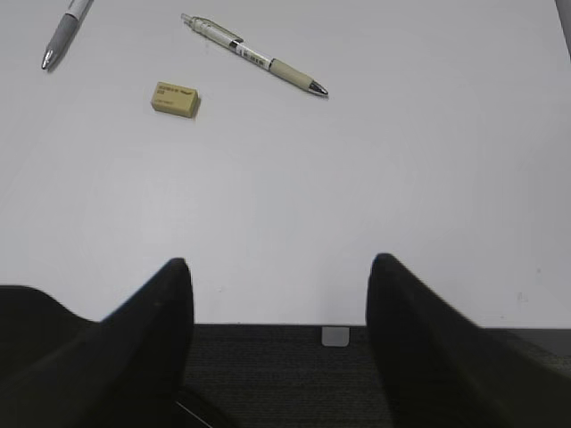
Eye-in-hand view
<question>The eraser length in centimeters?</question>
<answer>3.4</answer>
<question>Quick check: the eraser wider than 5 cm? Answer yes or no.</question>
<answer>no</answer>
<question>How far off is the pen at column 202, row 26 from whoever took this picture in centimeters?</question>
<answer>37.9</answer>
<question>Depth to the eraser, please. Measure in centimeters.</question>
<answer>34.9</answer>
